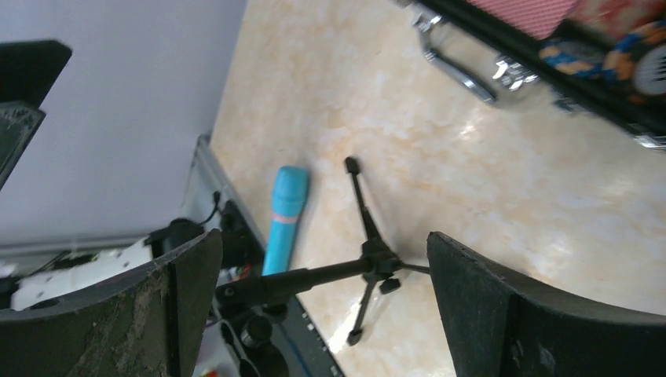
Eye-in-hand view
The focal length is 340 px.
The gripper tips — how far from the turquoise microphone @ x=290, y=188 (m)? 0.294
